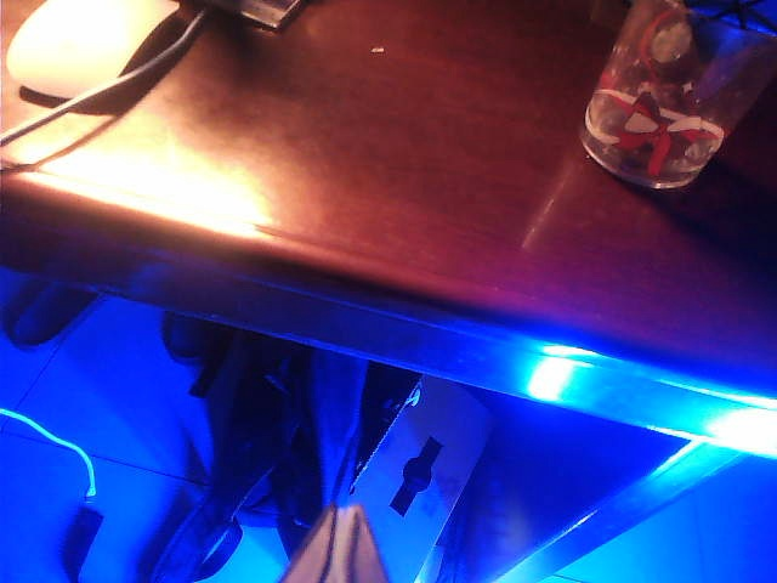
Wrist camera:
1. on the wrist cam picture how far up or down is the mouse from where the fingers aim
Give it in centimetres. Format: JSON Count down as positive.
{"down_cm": -5}
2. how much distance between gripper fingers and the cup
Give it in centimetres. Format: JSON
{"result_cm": 26}
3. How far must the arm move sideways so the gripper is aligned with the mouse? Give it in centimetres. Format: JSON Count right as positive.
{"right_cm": -16}
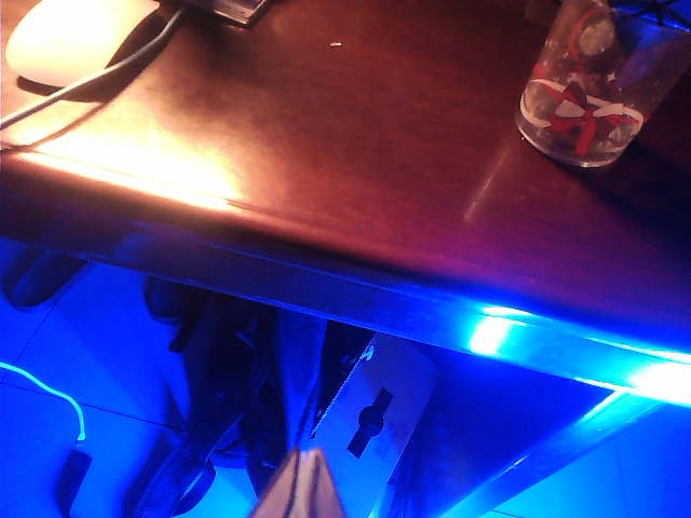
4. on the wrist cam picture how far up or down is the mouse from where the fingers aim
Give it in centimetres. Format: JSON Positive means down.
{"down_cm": -5}
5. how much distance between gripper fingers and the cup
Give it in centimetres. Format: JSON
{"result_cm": 26}
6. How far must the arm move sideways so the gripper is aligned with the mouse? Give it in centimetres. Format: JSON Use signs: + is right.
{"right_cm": -16}
